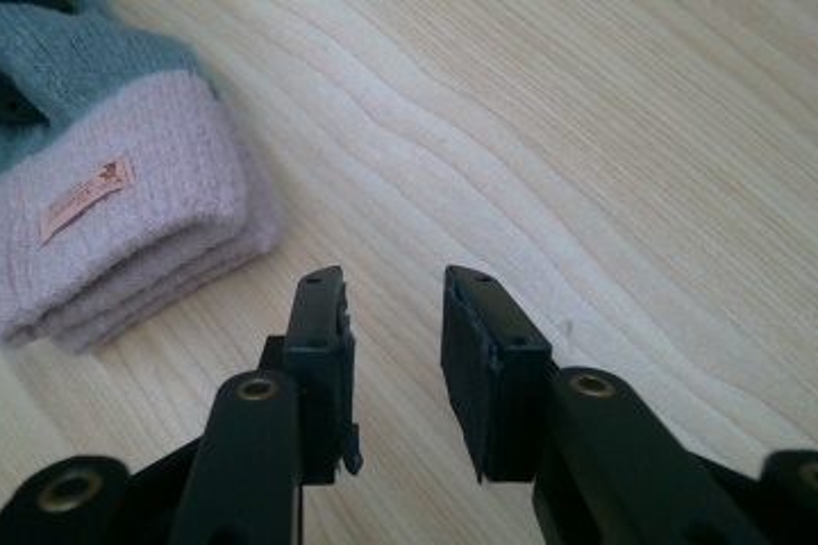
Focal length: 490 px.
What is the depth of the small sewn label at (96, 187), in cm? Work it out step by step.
Physical span: about 3.0 cm
Endpoints: (41, 225), (130, 165)
Apparent span = sqrt((130 - 41)^2 + (225 - 165)^2) = 107 px
Distance = focal length * physical span / apparent span = 490 * 3.0 / 107 = 13.7 cm
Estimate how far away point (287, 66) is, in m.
0.18
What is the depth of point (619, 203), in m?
0.17
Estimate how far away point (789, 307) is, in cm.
16.0
